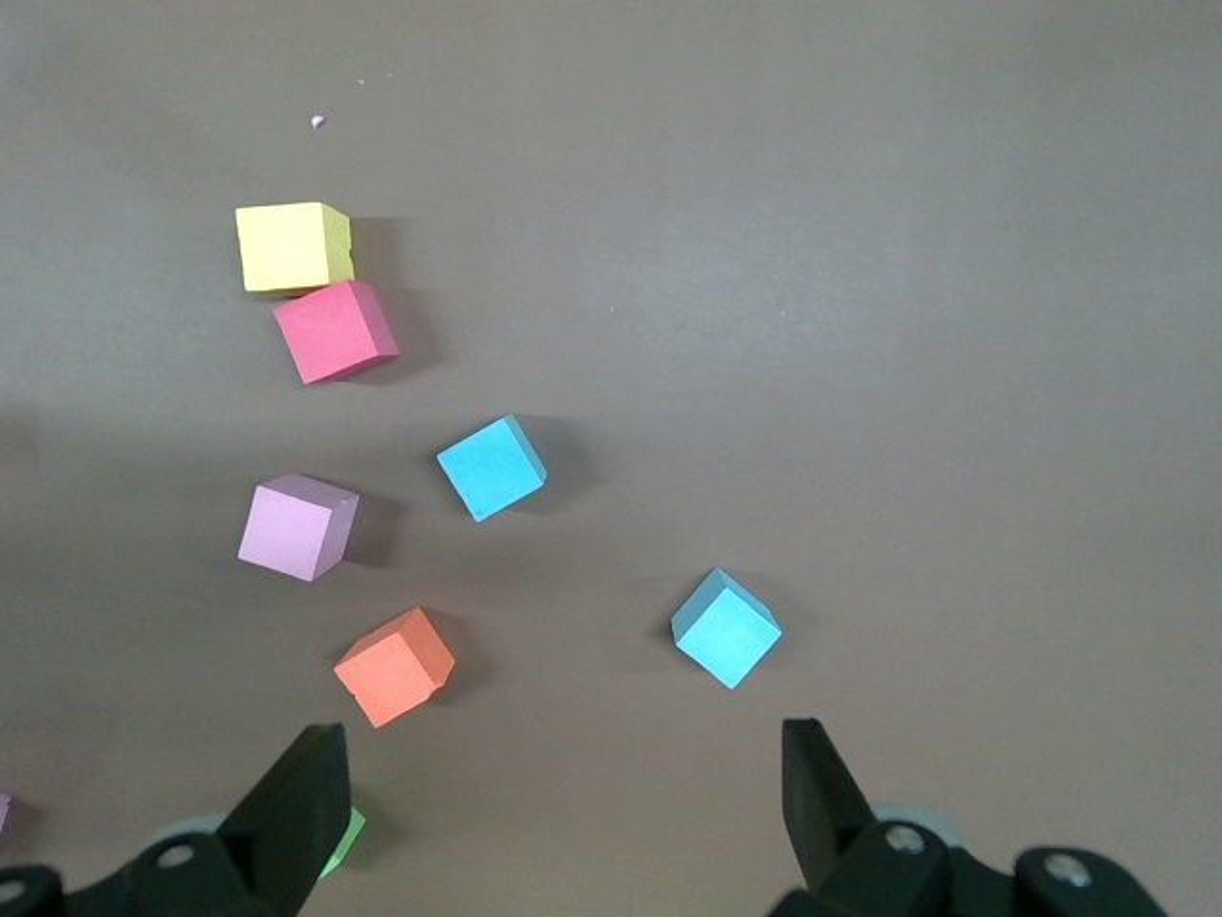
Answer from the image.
If a horizontal line sweeps down the photo from its top edge, which would it touch first, the orange block at column 392, row 669 or the yellow cube at column 294, row 247?
a. the yellow cube
b. the orange block
Answer: a. the yellow cube
Would you be wrong to say the pink block at column 337, row 333 is in neither the centre nor the left of the picture?
a. no
b. yes
Answer: b. yes
If this photo were turned upside down, which would then appear lower in it: the pink block at column 337, row 333 or the orange block at column 392, row 669?
a. the pink block
b. the orange block
Answer: a. the pink block
